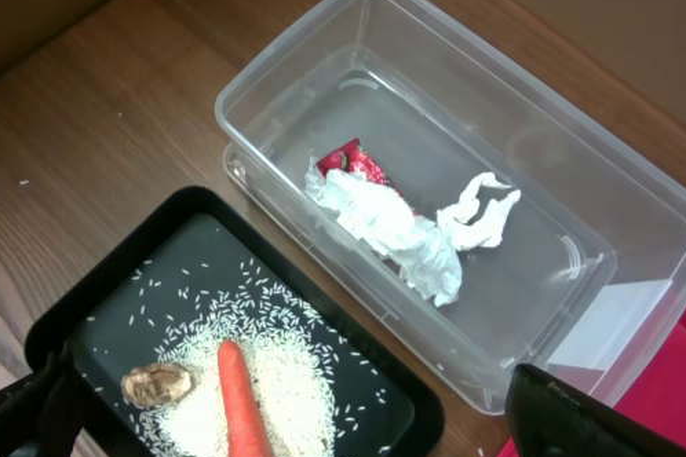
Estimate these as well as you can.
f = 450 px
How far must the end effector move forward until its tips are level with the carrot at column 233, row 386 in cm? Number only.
17.8
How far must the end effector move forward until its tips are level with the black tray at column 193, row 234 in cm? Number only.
27.8
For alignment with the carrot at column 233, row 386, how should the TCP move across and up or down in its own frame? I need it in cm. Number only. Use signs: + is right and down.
-4.5, 18.0
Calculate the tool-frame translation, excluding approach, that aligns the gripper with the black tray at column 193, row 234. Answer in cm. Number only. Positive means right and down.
-8.8, 10.4
